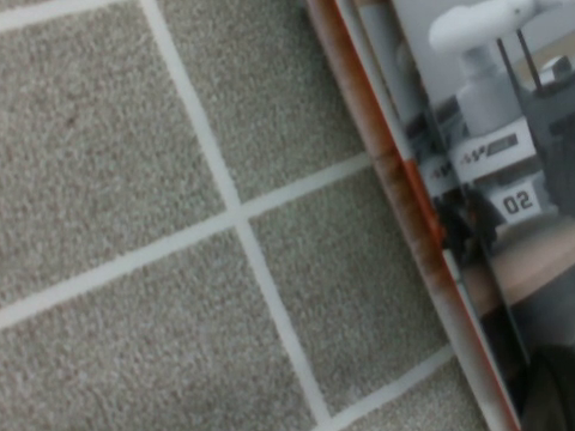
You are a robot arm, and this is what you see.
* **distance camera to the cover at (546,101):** 13.0 cm.
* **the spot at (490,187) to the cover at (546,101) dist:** 1.9 cm.
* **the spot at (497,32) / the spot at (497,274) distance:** 4.3 cm.
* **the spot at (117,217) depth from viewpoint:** 11.4 cm.
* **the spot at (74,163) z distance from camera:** 11.1 cm.
